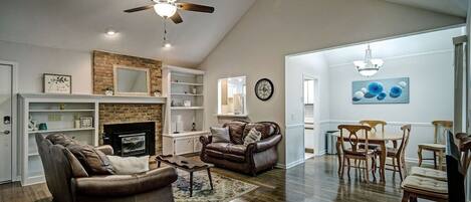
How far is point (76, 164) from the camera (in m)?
2.44
